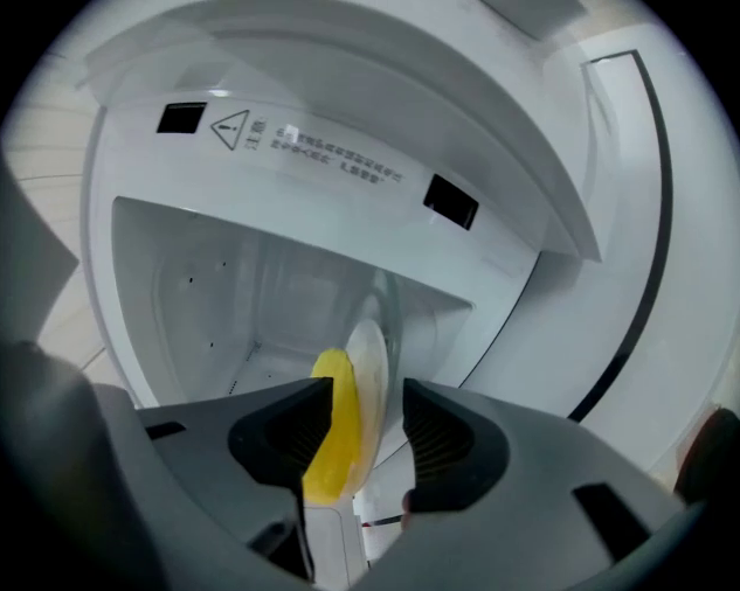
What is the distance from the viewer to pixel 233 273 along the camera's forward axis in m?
0.244

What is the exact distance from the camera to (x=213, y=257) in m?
0.185

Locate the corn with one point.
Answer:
(333, 431)

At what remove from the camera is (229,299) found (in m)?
0.254

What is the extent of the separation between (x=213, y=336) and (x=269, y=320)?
141 mm

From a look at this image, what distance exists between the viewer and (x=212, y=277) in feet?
0.634

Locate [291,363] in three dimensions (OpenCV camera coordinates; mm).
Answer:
(-184, 161, 381)

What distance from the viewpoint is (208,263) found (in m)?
0.179

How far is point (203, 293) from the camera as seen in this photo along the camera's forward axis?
0.184 metres

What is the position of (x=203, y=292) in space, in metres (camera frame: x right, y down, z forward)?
(-0.221, -0.004, 0.183)

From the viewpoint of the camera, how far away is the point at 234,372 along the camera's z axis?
280mm

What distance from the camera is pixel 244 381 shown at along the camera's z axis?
286 mm
